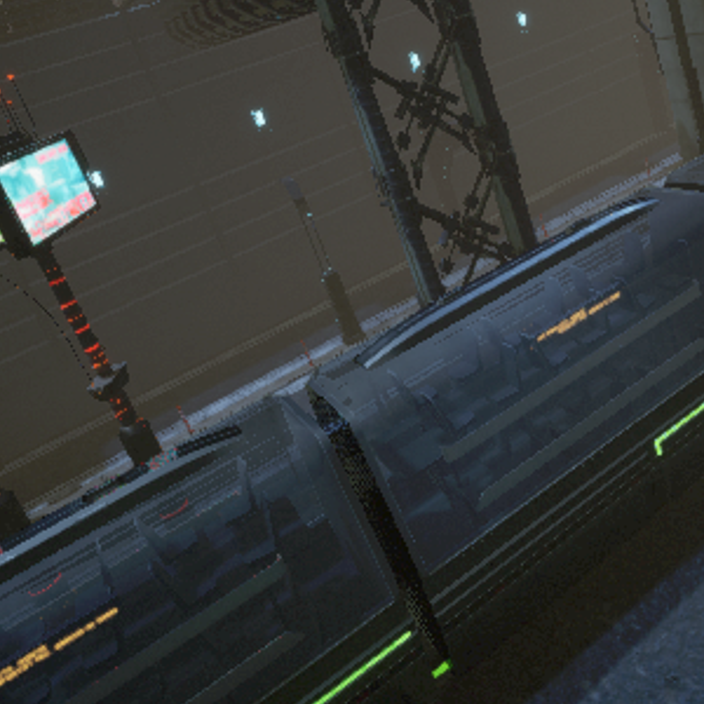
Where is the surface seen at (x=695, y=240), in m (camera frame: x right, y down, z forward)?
(6.75, -2.17, 13.81)

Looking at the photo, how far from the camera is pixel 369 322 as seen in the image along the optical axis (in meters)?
25.9

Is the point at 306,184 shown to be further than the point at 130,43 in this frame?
Yes

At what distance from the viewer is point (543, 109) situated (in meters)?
30.5

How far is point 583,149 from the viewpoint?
3216 centimetres

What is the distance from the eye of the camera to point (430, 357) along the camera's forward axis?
22015 mm

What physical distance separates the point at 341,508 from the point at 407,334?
2.70 meters

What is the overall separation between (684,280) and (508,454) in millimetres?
4498

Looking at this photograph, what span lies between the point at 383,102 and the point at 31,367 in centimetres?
1499

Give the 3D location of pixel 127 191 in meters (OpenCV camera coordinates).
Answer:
(-7.25, -5.49, 25.58)

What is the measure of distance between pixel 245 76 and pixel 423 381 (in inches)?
649

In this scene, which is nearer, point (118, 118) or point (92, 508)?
point (92, 508)

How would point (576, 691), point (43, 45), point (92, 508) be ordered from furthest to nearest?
point (43, 45) → point (576, 691) → point (92, 508)

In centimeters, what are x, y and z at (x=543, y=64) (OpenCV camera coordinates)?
(820, -1238, 2994)

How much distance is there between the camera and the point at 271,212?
90.0ft

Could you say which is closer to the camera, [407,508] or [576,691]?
[576,691]

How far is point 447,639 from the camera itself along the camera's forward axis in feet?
39.7

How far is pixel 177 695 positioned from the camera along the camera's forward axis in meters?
12.8

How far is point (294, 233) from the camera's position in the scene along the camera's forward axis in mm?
27930

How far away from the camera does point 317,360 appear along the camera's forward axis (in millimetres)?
24705

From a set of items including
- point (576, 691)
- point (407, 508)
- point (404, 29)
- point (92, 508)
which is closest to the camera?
point (92, 508)

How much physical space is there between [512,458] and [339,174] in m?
16.5

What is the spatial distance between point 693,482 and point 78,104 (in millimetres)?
20765
